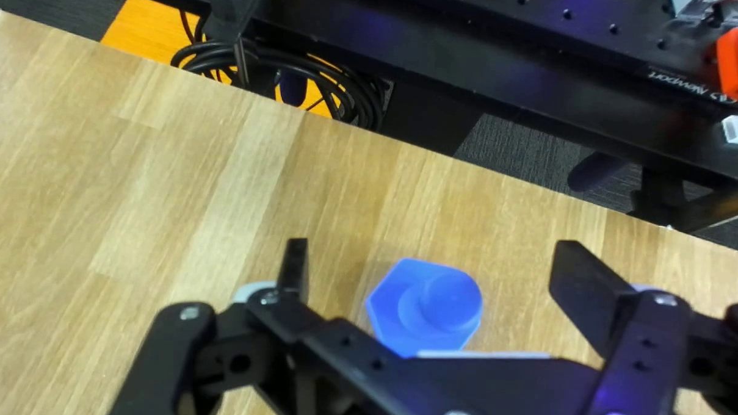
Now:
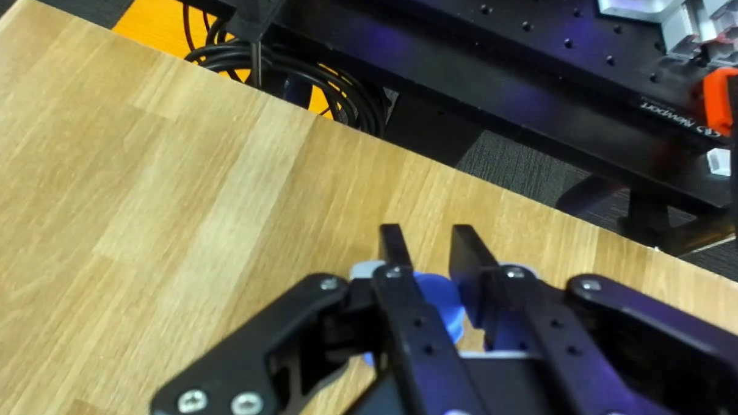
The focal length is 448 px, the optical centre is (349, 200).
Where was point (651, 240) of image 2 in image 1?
[664, 217]
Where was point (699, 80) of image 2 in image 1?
[711, 43]
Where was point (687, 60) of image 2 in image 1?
[698, 22]
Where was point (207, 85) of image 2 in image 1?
[191, 89]
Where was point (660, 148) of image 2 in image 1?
[671, 120]
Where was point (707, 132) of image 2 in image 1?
[722, 98]
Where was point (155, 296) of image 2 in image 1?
[152, 310]
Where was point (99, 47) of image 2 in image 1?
[79, 59]
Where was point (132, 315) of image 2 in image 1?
[131, 331]
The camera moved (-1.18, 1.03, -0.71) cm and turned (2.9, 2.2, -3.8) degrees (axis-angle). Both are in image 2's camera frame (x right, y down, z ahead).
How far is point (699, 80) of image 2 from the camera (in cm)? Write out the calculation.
Same point in image 1: (711, 43)
Lens distortion: small
Corrected for the turn = (711, 43) rotated by (-2.9, -2.2, 3.8) degrees = (687, 95)
Disparity in y = 95 − 80 = 15 px
Pixels from centre = 95 − 200 = -105 px
Depth = (focal length × move down − pixels from centre × move ahead) ÷ disparity = (448 × 1.03 − (-105) × (-0.71)) ÷ 15 = (461.44 − 74.55) ÷ 15 = 386.89 ÷ 15 = 25.8 cm
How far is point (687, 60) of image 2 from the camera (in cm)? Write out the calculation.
Same point in image 1: (698, 22)
Lens distortion: small
Corrected for the turn = (698, 22) rotated by (-2.9, -2.2, 3.8) degrees = (675, 74)
Disparity in y = 74 − 60 = 14 px
Pixels from centre = 74 − 200 = -126 px
Depth = (focal length × move down − pixels from centre × move ahead) ÷ disparity = (448 × 1.03 − (-126) × (-0.71)) ÷ 14 = (461.44 − 89.46) ÷ 14 = 371.98 ÷ 14 = 26.6 cm
